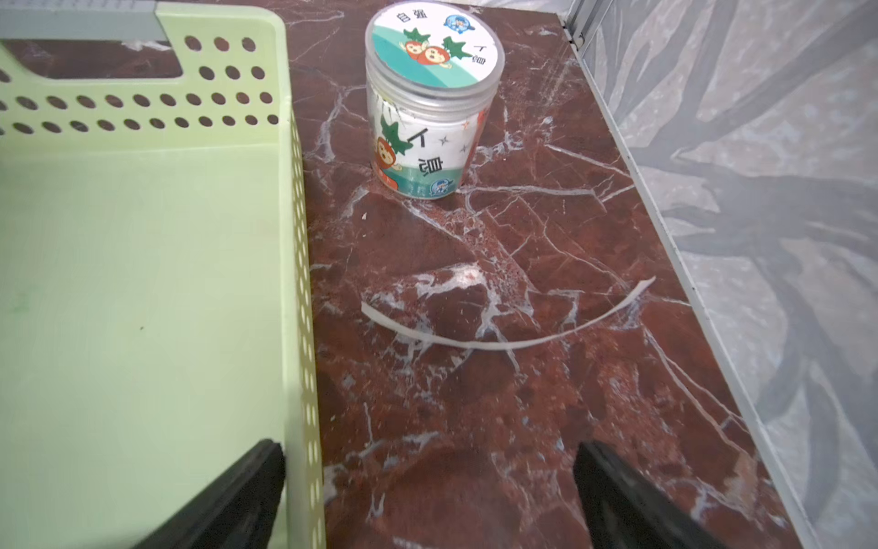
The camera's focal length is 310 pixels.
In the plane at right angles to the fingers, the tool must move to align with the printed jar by 0.1 centimeters to the left and 8.9 centimeters up.
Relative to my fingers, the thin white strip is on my right.
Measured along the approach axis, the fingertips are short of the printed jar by 13.3 centimeters.
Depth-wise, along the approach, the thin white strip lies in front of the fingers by 10.3 centimeters.
